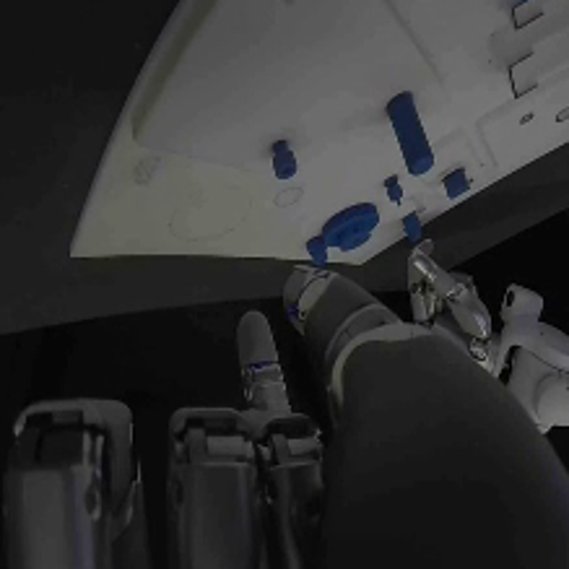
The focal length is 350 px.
Which of the surface at x=214, y=209 and the surface at x=323, y=48 is the camera farther from?
the surface at x=214, y=209
Which of the surface at x=274, y=126 and the surface at x=489, y=92 is the camera farther from?
the surface at x=489, y=92
Which of the surface at x=362, y=113 and the surface at x=424, y=24 is the camera farther from?
the surface at x=362, y=113
